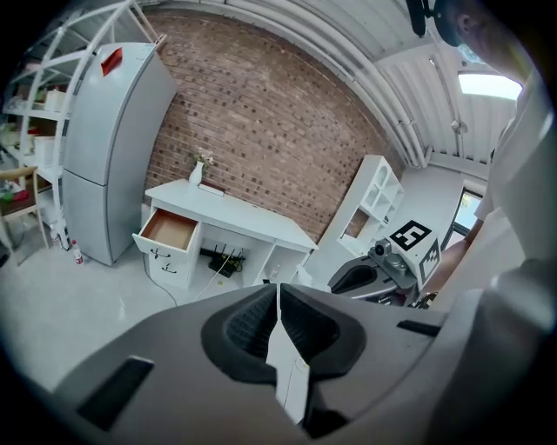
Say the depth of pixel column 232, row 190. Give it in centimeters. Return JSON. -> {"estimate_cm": 135.1}
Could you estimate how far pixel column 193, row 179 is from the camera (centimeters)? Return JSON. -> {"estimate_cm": 108.1}
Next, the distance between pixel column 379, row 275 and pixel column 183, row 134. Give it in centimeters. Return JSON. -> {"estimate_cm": 162.6}
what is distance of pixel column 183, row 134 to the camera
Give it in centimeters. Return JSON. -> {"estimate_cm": 97.6}
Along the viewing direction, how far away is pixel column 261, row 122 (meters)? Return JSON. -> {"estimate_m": 1.165}
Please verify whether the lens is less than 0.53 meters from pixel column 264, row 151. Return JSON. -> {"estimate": false}
